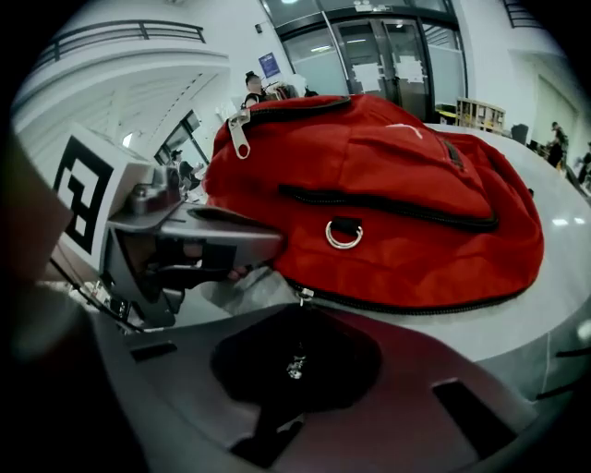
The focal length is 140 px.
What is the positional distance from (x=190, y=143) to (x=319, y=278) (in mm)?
5244

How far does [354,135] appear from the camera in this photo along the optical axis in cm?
9.6

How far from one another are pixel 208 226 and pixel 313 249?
89 mm

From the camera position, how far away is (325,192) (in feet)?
0.365

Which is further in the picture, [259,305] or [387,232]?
[259,305]

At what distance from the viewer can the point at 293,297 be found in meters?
0.119

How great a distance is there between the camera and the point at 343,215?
0.394ft

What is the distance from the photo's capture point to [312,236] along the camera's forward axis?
0.128 m

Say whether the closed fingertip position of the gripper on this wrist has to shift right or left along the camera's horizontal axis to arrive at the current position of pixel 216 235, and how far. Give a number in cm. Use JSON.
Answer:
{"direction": "left", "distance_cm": 5.5}

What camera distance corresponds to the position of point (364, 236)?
11.3cm

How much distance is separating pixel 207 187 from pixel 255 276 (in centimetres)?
14.4

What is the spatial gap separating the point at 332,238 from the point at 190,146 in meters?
5.261

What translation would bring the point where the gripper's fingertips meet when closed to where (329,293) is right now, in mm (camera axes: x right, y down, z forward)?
(31, -6, 4)

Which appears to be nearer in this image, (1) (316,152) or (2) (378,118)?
(1) (316,152)

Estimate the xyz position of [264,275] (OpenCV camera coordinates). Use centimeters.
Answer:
(-3.7, 4.1, 13.8)

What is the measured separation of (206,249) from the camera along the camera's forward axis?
0.093 m

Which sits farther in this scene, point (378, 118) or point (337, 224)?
point (378, 118)

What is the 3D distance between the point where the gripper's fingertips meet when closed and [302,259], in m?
0.038

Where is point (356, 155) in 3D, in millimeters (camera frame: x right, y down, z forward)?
(45, -64, 98)

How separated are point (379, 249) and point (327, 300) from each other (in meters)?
0.061

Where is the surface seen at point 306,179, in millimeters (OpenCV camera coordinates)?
(5, -47, 112)

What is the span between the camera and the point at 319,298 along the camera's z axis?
0.115m

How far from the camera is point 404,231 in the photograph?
100 millimetres

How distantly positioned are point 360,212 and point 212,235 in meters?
0.120
